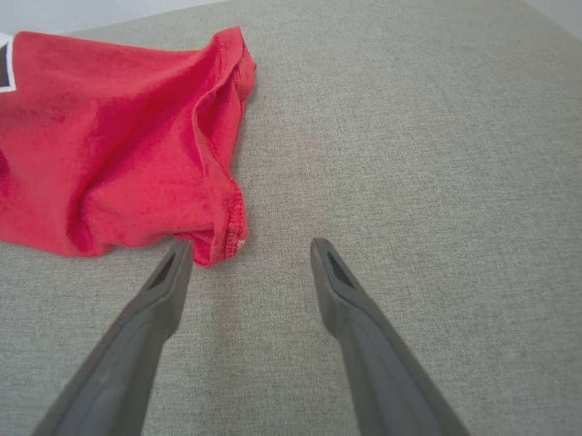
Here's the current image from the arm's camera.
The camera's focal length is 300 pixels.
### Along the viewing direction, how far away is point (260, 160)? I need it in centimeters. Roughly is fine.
Close to 18 cm.

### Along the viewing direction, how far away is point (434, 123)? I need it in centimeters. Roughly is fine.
Close to 19 cm.

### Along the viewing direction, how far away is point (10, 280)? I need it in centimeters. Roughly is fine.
Close to 15 cm.

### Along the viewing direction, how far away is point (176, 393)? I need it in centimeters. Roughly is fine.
Close to 12 cm.

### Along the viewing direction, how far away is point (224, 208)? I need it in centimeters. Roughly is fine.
Close to 13 cm.

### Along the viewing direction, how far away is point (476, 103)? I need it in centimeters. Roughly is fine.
Close to 20 cm.

